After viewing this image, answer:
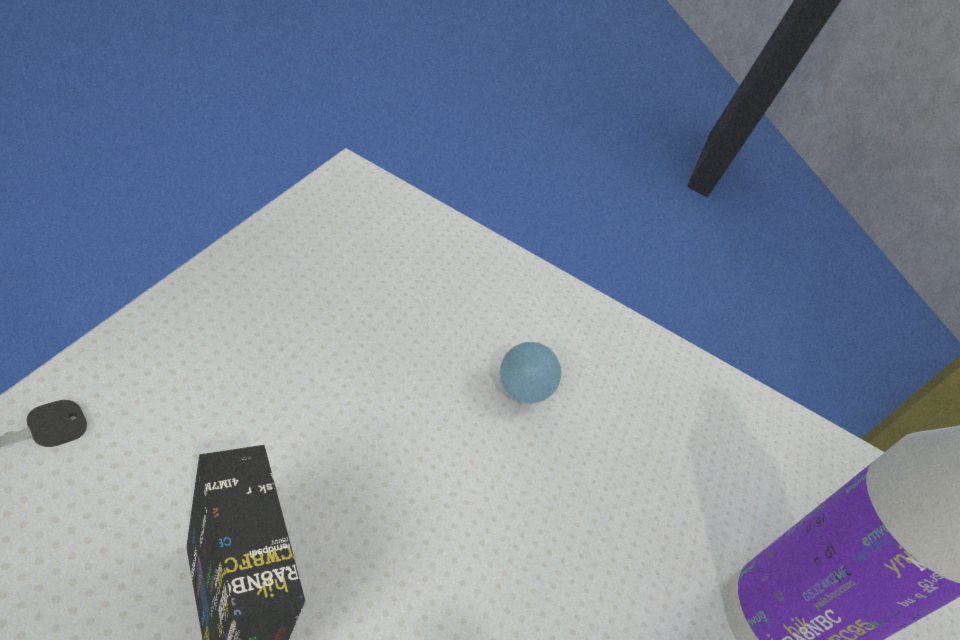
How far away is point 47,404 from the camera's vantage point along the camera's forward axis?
1.216 ft

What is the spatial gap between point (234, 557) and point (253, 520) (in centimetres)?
1.6

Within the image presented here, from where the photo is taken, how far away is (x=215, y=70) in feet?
7.058

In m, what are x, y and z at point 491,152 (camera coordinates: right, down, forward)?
(0.037, -0.534, 2.356)

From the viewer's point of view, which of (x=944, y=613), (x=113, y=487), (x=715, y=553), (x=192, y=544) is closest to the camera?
(x=192, y=544)

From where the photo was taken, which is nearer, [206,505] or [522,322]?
[206,505]

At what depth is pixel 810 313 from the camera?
2331 millimetres

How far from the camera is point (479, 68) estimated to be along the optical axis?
274.6cm

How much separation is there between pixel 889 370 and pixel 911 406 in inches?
36.20

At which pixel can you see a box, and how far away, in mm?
(241, 550), 273 mm

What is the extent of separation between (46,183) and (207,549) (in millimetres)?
1625

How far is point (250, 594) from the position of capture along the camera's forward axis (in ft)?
0.865

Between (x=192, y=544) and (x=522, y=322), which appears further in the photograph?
(x=522, y=322)

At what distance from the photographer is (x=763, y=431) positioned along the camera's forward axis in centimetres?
54.6

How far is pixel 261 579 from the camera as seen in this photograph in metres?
0.269

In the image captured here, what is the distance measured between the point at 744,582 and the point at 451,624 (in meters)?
0.171

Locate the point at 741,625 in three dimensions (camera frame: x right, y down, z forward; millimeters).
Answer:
(145, 170, 411)

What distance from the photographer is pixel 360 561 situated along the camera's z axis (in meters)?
0.372
